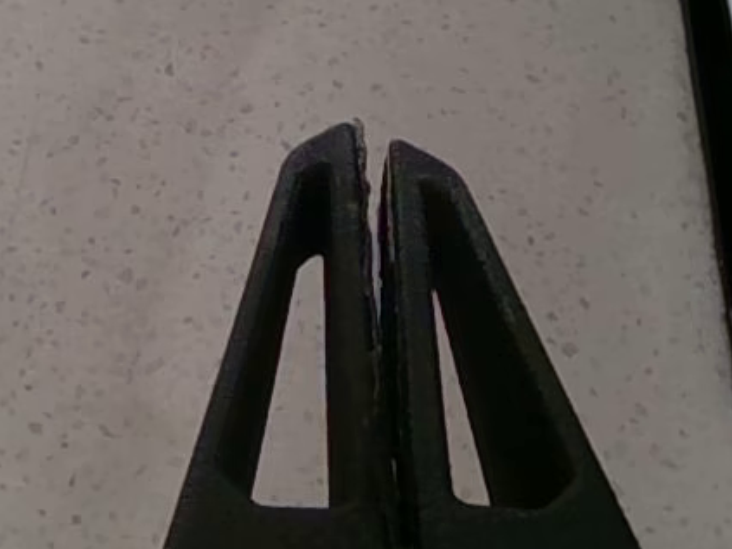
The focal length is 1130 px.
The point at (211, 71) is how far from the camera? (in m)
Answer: 0.371 metres
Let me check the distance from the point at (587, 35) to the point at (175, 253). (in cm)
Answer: 16.6 centimetres
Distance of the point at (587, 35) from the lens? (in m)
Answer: 0.398 metres
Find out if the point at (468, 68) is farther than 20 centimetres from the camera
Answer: yes
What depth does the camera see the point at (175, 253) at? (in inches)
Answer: 13.2 inches
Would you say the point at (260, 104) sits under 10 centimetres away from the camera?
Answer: no
